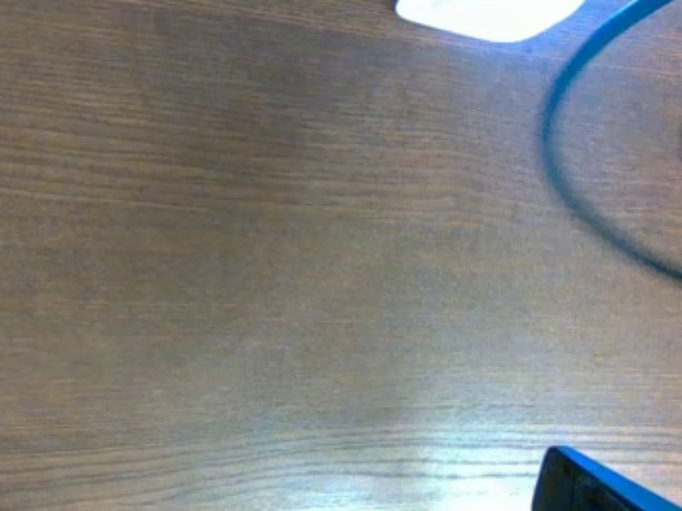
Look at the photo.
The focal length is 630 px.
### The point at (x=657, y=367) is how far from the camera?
18.9 in

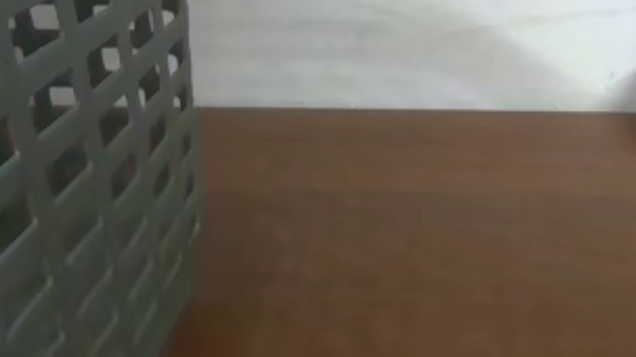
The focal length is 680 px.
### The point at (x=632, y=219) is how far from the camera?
17.2 in

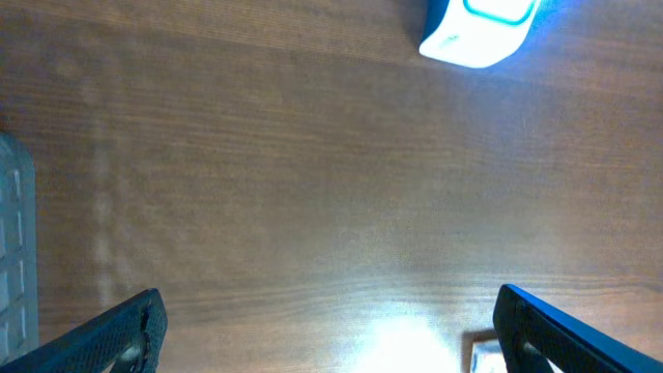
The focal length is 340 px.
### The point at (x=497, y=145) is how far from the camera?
15.7 in

